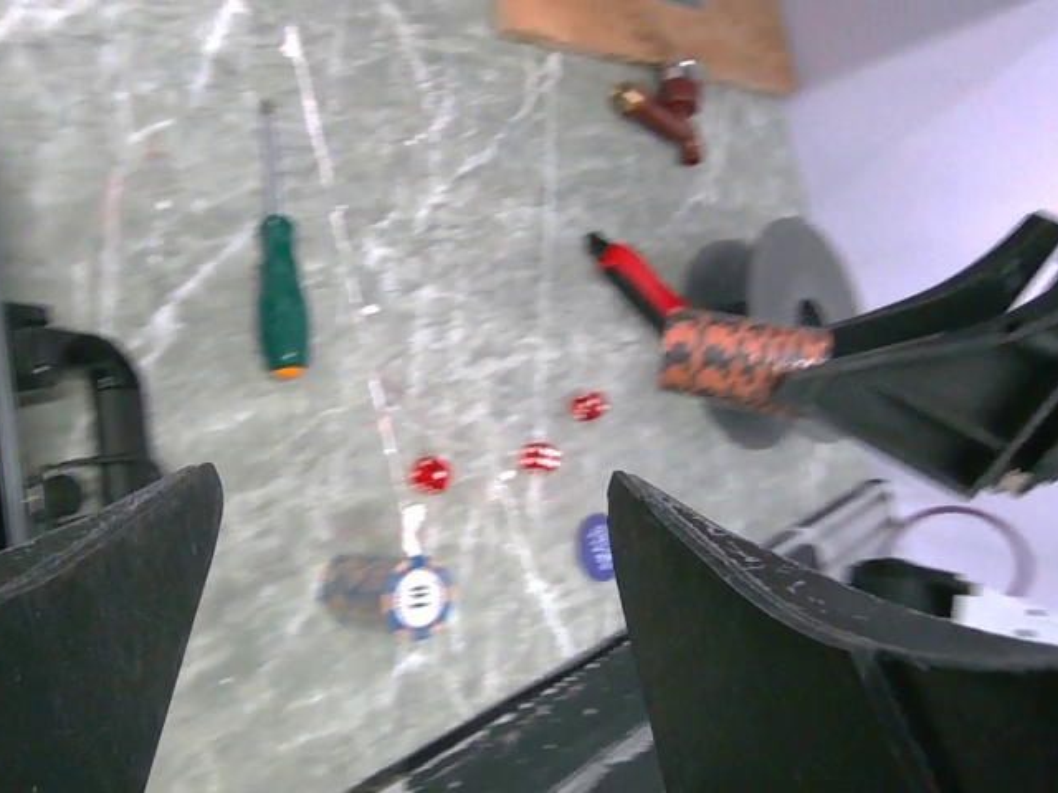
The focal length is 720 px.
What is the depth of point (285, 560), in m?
0.378
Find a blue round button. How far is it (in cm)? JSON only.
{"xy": [589, 552], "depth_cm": 50.9}
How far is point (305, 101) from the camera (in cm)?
42.4
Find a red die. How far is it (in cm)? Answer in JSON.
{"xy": [541, 458], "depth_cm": 48.5}
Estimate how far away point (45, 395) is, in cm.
31.1
